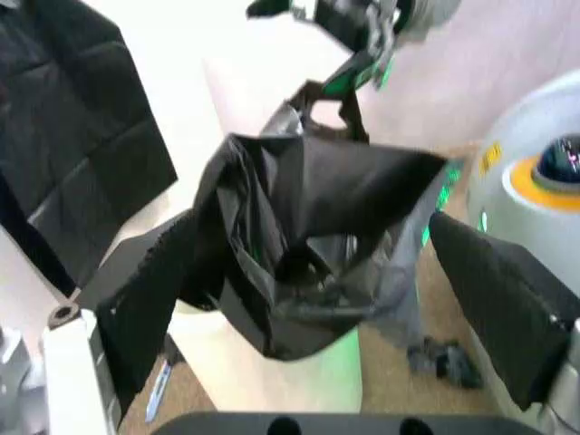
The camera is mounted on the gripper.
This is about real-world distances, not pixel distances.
How distant is the spot at pixel x=511, y=338 from the spot at pixel x=533, y=333? Reply in plain English.
Estimated: 0.8 centimeters.
How much farther from the viewer is the spot at pixel x=167, y=211 than the spot at pixel x=18, y=283? Reply in plain English.
Approximately 29.7 centimeters.
Nearer to camera: the spot at pixel x=551, y=328, or the spot at pixel x=179, y=46? Reply in plain English.
The spot at pixel x=551, y=328 is the nearer one.
What's the range from the camera to the spot at pixel x=511, y=338? Reply in plain English.
Looks like 8.3 centimeters.
What's the distance from my viewpoint to the spot at pixel x=188, y=120? Reply in plain English.
About 79.3 centimeters.
distance camera the spot at pixel x=533, y=333
Reply in plain English.
It's 7.6 centimeters away.
Estimate the real-world distance between the spot at pixel x=167, y=211 and the spot at pixel x=179, y=46. Reply in plain English.
It comes to 31.9 centimeters.
